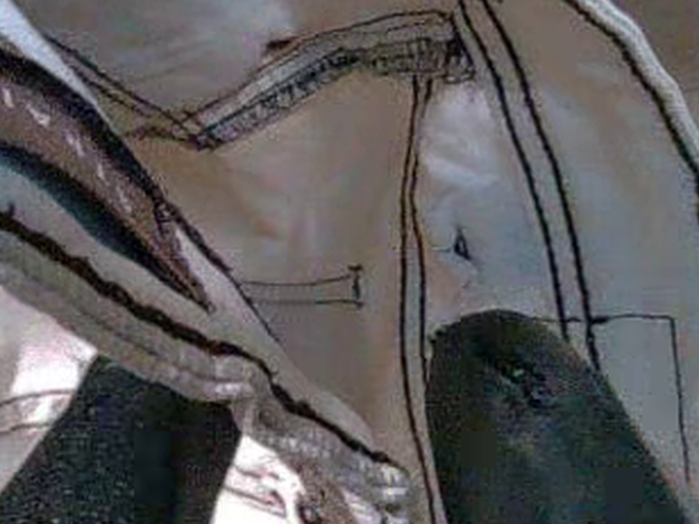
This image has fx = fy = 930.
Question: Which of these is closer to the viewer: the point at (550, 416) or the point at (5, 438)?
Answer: point at (550, 416)

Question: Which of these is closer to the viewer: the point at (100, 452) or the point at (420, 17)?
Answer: point at (100, 452)

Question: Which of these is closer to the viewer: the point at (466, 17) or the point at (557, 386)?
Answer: point at (557, 386)

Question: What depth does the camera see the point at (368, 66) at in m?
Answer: 0.136

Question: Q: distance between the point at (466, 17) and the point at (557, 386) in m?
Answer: 0.054

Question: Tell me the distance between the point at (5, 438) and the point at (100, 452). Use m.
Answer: 0.085

